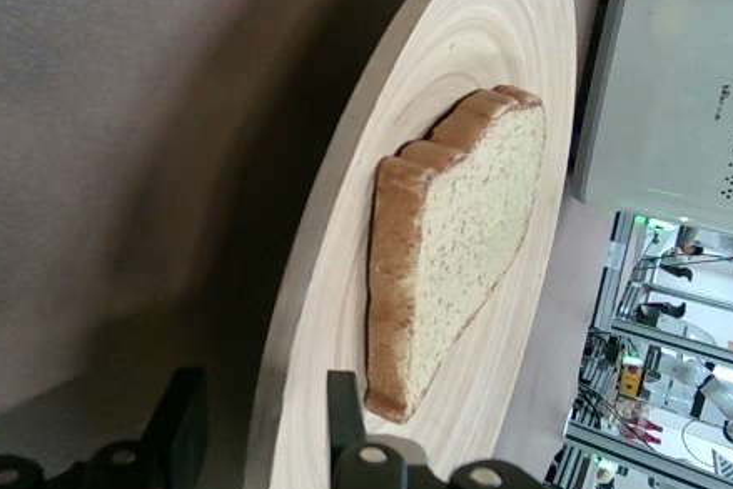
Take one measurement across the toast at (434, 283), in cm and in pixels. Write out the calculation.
True size ≈ 14.0 cm
Opposite edges: (406, 422), (474, 90)
Apparent size = √((474 - 406)² + (422 - 90)²) = 339 px
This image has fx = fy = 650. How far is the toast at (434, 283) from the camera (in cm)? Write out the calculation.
Distance from the camera = focal length × true size / apparent size = 650 × 14.0 / 339 = 26.8 cm
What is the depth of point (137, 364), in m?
0.168
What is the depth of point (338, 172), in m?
0.146
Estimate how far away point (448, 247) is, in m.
0.256
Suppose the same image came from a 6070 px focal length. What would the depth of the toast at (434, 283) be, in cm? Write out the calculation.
Distance from the camera = focal length × true size / apparent size = 6070 × 14.0 / 339 = 250.7 cm
